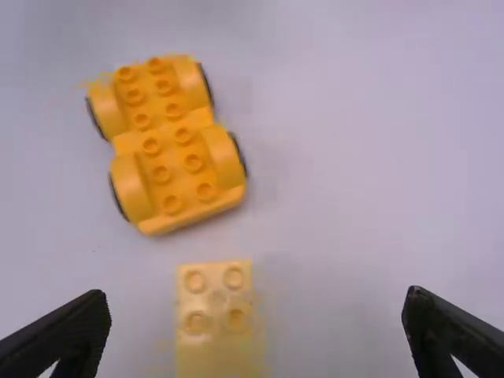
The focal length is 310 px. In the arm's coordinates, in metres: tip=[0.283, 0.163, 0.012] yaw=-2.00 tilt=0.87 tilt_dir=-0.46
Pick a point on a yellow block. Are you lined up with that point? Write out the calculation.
Yellow block: pixel (219, 330)
Going straight down, the gripper lands at: (252, 311)
Error right in the picture ≈ -0.013 m
Error up in the picture ≈ -0.007 m
Picture right, in the arm's axes = (cos(yaw), sin(yaw)) = (cos(-2.00), sin(-2.00)) = (-0.416, -0.909)
Picture up, in the arm's axes = (-sin(yaw), cos(yaw)) = (0.909, -0.416)
Move = error right × picture right + error up × picture up = -0.013 × (-0.416, -0.909) + (-0.007) × (0.909, -0.416) = (-0.001, 0.015) m
Target = tip + move = (0.283, 0.163) + (-0.001, 0.015) = (0.282, 0.178) m
Length of the move = √((-0.001)² + 0.015²) = 0.015 m
Lined up (within 0.02 m)? 0.015 < 0.02, so yes
